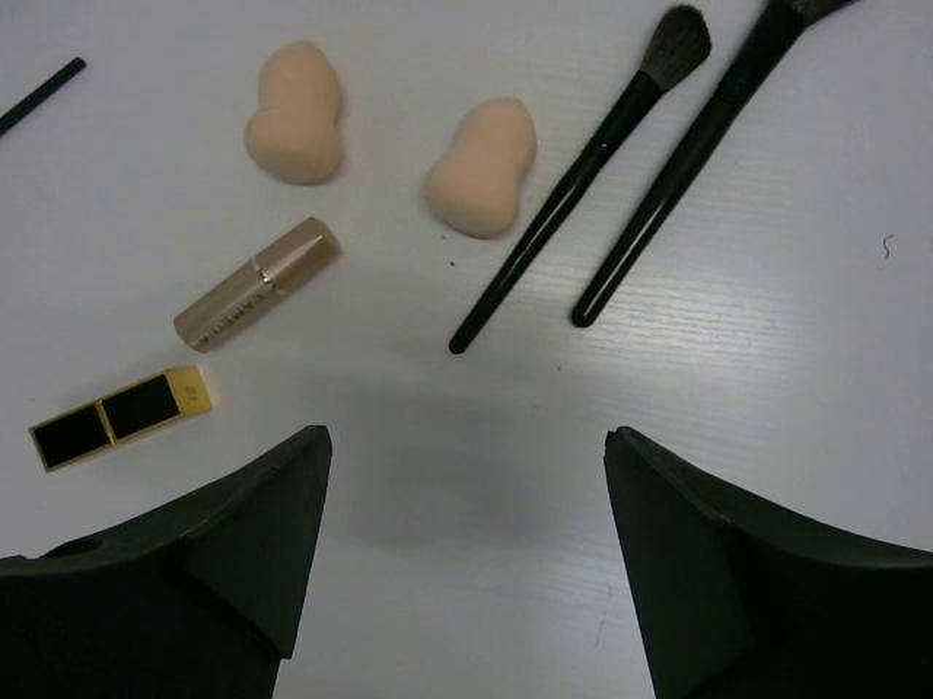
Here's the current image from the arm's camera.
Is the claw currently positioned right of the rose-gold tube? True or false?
true
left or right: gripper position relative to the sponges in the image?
right
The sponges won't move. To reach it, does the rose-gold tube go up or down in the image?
up
